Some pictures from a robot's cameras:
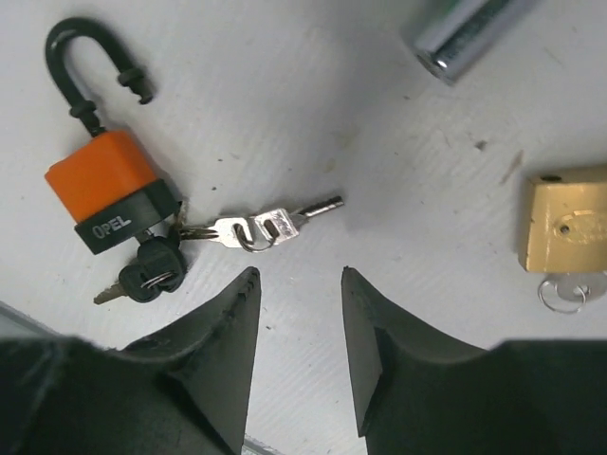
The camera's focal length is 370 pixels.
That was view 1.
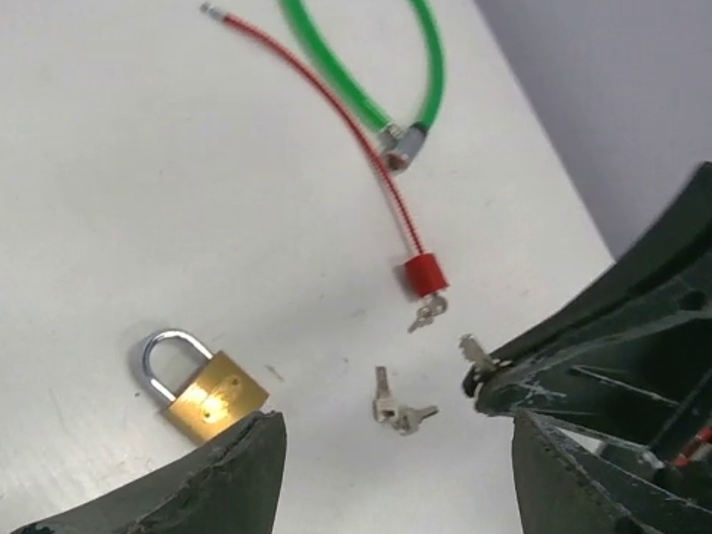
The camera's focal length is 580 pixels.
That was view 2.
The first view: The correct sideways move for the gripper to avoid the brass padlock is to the left.
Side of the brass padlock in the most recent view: left.
